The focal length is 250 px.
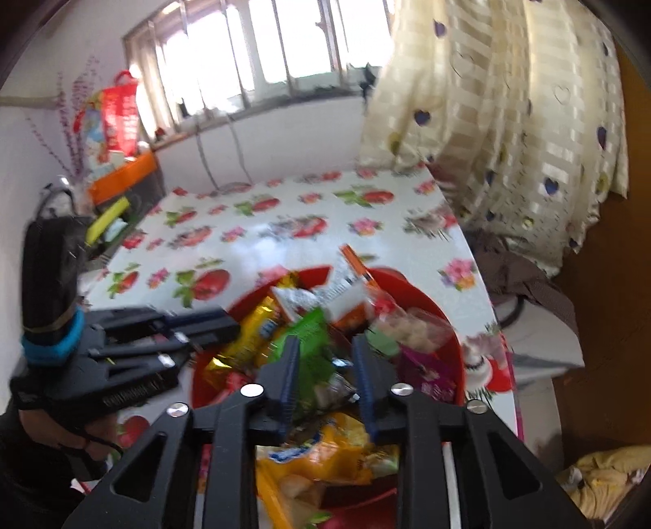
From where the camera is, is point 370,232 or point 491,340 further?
point 370,232

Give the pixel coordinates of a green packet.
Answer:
(311,346)

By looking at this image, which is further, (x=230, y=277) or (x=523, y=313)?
(x=523, y=313)

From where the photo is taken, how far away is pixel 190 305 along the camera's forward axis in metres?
0.324

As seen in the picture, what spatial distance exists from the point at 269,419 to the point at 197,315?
0.439ft

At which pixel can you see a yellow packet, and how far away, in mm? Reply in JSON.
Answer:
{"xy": [326, 452], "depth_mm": 106}

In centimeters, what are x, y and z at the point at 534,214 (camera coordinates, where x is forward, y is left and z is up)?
(51.8, -60.2, 17.9)

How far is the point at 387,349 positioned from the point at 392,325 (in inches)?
0.78

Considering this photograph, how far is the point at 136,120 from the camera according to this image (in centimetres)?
55.3

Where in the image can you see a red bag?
[120, 118]

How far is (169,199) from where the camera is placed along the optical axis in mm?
641

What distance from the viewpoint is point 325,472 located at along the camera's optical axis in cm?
9.6

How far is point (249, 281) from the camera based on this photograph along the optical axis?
0.342m

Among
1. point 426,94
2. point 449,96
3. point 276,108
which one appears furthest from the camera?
point 276,108

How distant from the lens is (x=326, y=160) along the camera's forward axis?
2.114 ft

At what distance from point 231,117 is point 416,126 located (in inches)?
20.36

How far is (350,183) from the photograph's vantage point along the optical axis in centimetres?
55.1

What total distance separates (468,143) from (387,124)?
203mm

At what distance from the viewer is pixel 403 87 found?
41.1 centimetres

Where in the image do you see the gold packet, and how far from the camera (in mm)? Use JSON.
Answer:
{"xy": [254, 330], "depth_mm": 209}

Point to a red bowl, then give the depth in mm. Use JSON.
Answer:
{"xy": [409, 289], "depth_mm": 216}

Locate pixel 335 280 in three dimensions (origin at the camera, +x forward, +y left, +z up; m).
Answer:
(0.213, -0.009, -0.003)
